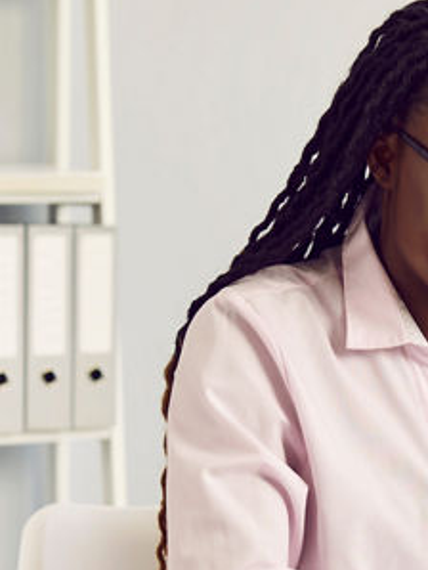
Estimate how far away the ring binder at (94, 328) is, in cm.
351.6
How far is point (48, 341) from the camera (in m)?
3.468
